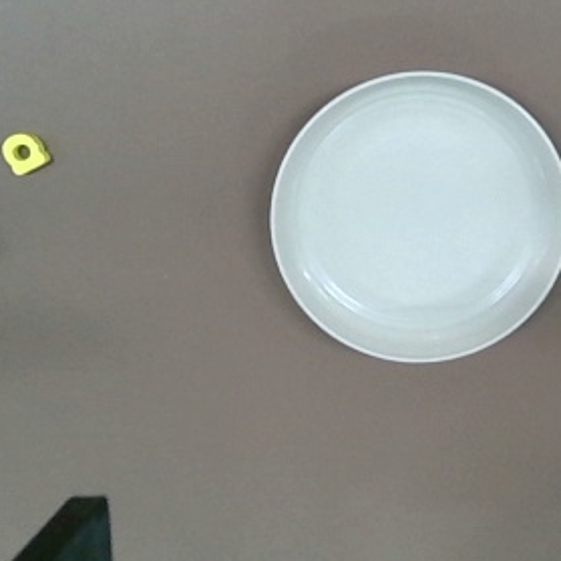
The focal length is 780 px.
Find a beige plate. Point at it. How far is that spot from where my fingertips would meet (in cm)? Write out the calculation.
Where the fingertips would meet: pixel (345, 519), depth ~ 16.4 cm
Beige plate: pixel (423, 214), depth ~ 53.3 cm
Ahead = object depth - fingertip depth = 53.3 - 16.4 = 36.9 cm
Right of the fingertips ~ 2.9 cm
Down from the fingertips ~ -7.5 cm
Straight-line distance = sqrt(ahead**2 + right**2 + down**2) = sqrt(36.9**2 + 2.9**2 + (-7.5)**2) = 37.8 cm
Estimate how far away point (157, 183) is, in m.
0.527
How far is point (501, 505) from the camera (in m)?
0.601
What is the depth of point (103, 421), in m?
0.576
